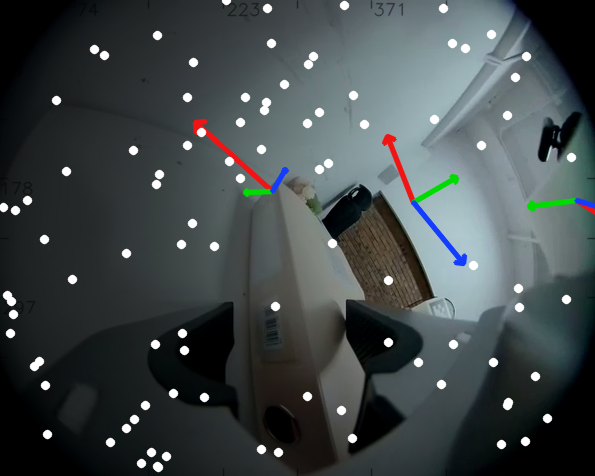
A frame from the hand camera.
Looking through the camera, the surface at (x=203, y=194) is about 0.14 metres away.
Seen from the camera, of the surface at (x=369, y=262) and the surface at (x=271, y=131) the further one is the surface at (x=369, y=262).
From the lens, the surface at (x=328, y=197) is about 1.11 metres away.
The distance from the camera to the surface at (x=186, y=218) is 0.11 metres.
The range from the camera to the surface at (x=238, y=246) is 0.15 metres.
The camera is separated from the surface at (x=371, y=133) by 0.45 metres.
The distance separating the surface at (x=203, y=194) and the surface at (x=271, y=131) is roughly 0.21 metres.
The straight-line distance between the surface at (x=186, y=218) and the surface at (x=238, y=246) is 0.06 metres.
